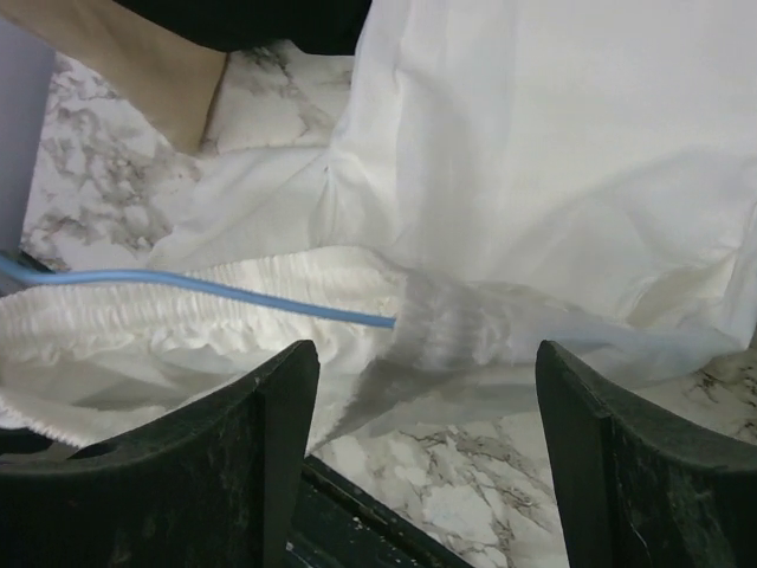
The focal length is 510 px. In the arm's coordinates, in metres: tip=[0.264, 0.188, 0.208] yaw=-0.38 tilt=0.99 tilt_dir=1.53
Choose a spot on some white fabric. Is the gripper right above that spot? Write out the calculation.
White fabric: at (567, 165)
Spot straight below the gripper: (506, 338)
Offset right in the picture ≈ 0.001 m
Offset up in the picture ≈ 0.094 m
Picture right, in the arm's axes = (cos(yaw), sin(yaw)) = (cos(-0.38), sin(-0.38)) = (0.929, -0.371)
Picture up, in the arm's axes = (-sin(yaw), cos(yaw)) = (0.371, 0.929)
Move = offset right × picture right + offset up × picture up = 0.001 × (0.929, -0.371) + 0.094 × (0.371, 0.929) = (0.036, 0.087) m
Target = tip + move = (0.264, 0.188) + (0.036, 0.087) = (0.300, 0.275) m
Length of the move = √(0.036² + 0.087²) = 0.094 m
Lined up (within 0.02 m)? 0.094 ≥ 0.02, so no
